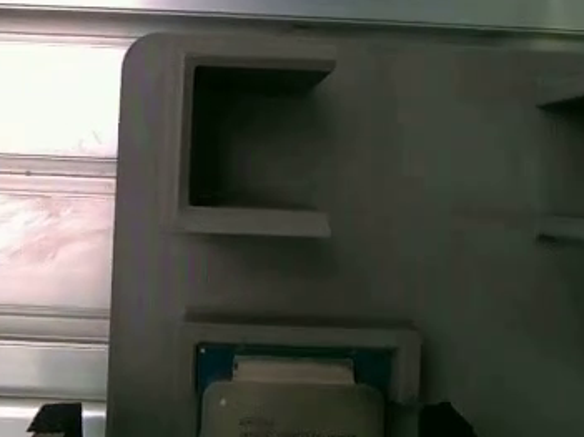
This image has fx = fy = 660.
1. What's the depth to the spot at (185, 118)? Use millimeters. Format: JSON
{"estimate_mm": 129}
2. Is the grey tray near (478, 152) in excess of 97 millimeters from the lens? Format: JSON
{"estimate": true}
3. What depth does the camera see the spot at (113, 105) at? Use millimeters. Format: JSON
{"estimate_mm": 170}
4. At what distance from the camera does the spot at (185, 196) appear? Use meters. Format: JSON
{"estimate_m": 0.129}
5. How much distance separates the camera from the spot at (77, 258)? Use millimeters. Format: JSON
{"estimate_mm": 171}
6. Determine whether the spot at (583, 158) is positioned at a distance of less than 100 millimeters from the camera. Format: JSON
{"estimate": false}
